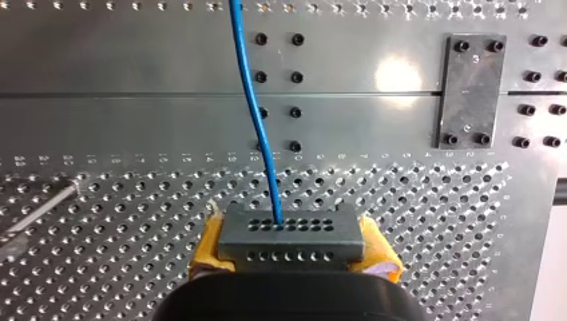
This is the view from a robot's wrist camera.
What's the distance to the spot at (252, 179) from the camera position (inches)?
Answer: The spot at (252, 179) sits about 14.4 inches away.
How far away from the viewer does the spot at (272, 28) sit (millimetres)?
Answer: Looks like 333 millimetres.
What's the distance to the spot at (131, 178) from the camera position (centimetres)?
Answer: 35.7 centimetres, roughly.
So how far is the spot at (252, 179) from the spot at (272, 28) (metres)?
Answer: Looks like 0.131 metres.
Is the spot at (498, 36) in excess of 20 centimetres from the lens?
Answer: Yes
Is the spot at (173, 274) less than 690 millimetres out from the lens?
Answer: Yes
